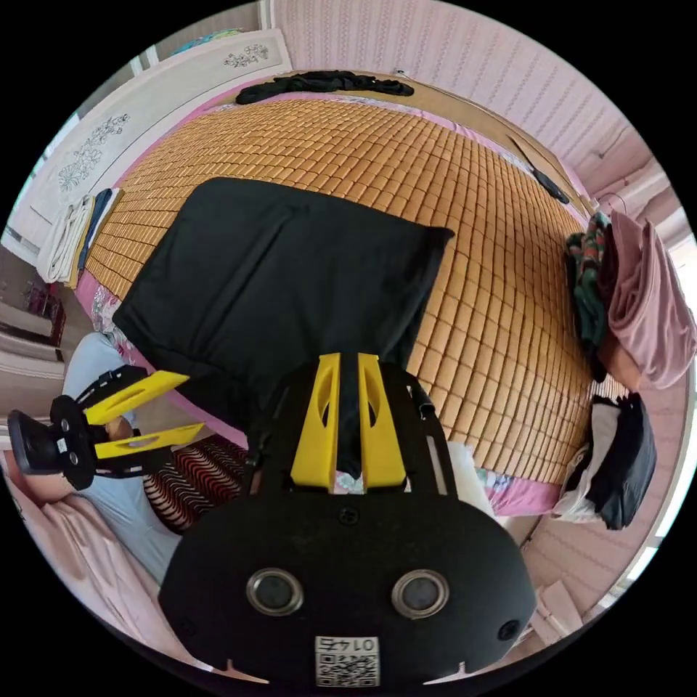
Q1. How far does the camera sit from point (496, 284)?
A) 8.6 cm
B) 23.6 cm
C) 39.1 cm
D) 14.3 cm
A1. B

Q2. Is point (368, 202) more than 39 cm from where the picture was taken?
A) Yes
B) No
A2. B

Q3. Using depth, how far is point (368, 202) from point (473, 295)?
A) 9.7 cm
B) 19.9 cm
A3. B

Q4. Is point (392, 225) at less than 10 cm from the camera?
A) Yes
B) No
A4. B

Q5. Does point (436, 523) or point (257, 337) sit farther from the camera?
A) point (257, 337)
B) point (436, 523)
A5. A

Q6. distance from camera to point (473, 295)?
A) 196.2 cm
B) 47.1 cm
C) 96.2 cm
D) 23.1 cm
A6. D

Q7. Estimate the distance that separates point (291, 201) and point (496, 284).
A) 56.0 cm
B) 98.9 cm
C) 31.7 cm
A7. C

